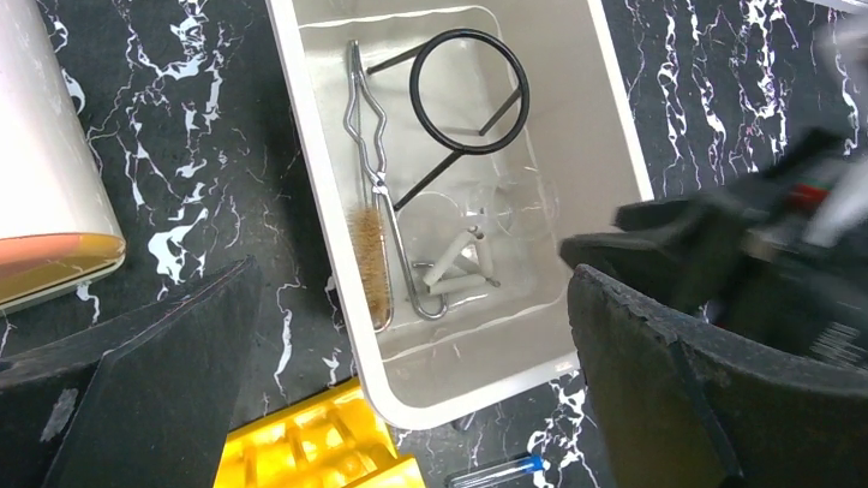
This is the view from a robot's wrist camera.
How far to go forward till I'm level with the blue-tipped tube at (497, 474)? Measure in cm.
2.8 cm
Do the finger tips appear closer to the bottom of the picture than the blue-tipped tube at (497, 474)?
no
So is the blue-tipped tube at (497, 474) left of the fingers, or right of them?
right
